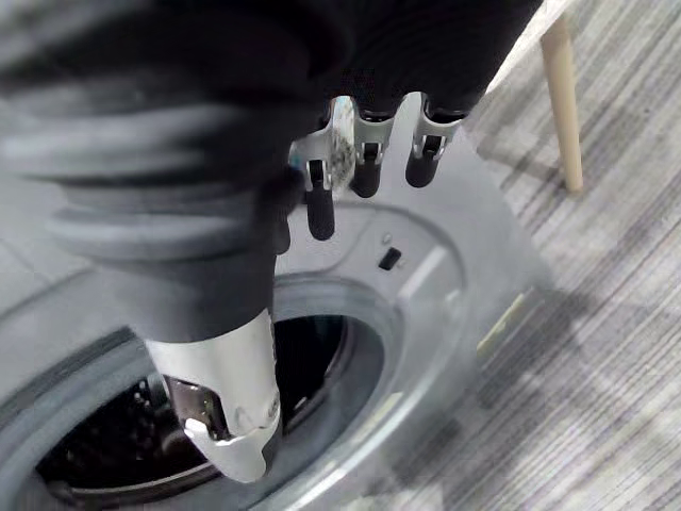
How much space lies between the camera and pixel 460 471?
0.561 m

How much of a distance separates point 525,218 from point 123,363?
639 mm

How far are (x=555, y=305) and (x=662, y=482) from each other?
261mm

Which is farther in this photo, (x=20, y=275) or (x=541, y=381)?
(x=541, y=381)

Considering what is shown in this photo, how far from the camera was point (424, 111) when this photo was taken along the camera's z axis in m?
0.105

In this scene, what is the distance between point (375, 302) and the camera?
26.8cm

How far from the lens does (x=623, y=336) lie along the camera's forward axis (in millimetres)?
466

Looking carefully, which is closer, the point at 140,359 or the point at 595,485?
the point at 140,359

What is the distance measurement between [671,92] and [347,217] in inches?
25.35

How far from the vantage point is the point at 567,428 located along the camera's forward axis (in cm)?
48.1

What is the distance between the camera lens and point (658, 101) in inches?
19.62

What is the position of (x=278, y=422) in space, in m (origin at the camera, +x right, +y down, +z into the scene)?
(-0.012, 0.034, 0.071)

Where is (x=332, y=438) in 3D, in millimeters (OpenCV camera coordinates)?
(0, 207, 387)

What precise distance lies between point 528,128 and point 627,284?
1.096 ft

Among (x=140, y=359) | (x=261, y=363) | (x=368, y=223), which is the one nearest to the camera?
(x=261, y=363)

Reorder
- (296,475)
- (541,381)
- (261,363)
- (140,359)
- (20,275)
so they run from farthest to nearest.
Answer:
(541,381), (296,475), (140,359), (20,275), (261,363)

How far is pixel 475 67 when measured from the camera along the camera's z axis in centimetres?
6.3

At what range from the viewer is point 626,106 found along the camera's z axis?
525 millimetres

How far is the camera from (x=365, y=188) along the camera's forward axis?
6.47 inches

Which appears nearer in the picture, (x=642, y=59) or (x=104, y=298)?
(x=104, y=298)

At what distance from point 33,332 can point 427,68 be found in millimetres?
175

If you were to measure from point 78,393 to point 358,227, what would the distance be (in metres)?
0.178

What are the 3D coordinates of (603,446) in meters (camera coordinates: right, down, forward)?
(0.386, 0.256, 0.449)
